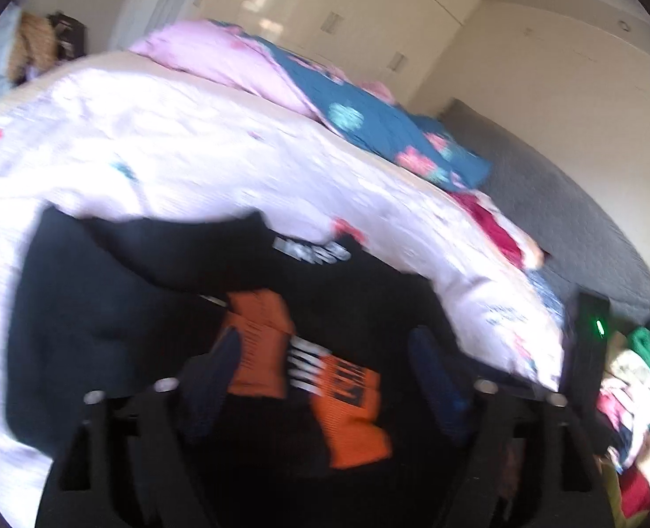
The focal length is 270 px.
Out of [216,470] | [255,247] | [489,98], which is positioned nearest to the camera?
[216,470]

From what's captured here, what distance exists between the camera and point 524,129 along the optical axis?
1429 millimetres

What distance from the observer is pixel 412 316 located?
0.303 m

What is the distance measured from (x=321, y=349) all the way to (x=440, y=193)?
1113 millimetres

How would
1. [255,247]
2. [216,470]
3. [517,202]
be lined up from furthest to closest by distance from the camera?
[517,202] > [255,247] > [216,470]

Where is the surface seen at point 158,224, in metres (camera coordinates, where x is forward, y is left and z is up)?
(0.205, 0.146, 0.035)

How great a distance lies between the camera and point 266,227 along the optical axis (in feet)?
0.926

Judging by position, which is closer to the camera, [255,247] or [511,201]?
[255,247]

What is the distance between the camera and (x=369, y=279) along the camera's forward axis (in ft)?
1.051

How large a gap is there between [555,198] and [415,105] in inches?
77.33

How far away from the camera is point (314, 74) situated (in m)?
0.883

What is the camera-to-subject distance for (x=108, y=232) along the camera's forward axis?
6.43 inches

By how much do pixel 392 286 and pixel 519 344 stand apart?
376 millimetres

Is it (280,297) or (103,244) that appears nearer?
(103,244)

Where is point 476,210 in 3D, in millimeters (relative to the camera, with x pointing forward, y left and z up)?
(1197, -763, 268)

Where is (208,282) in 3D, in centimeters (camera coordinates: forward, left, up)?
(20.1, 9.2, -1.5)

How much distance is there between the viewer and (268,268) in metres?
0.249

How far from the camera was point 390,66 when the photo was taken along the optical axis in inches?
85.50

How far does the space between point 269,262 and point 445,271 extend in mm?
364

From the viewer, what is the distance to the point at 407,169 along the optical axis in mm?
1097

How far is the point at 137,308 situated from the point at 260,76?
1.009m

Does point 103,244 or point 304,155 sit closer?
point 103,244

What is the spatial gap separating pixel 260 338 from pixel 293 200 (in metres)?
0.233
